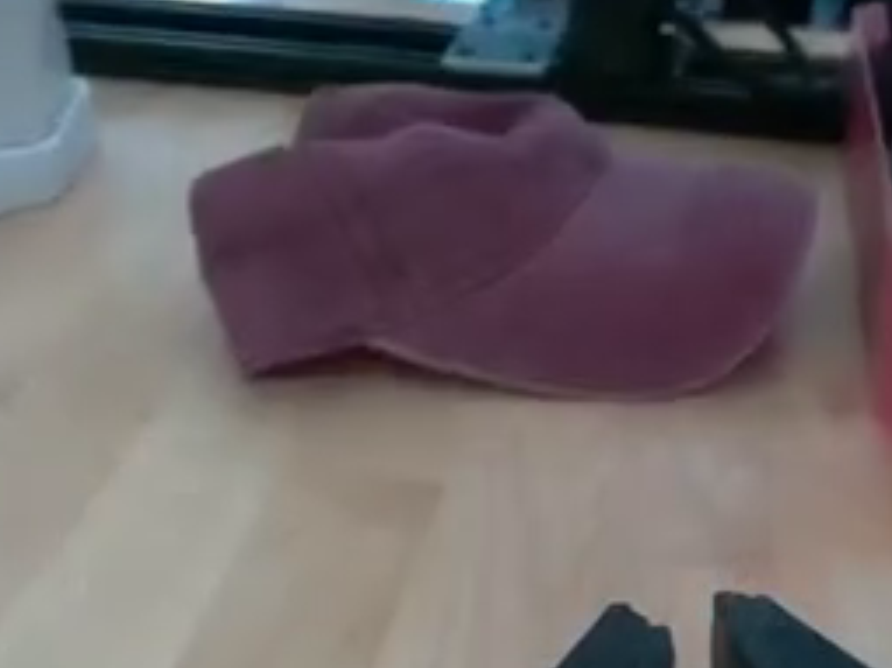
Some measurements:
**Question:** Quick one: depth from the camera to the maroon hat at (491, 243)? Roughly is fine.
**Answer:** 36 cm

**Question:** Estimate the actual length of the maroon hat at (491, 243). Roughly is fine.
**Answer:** 19 cm

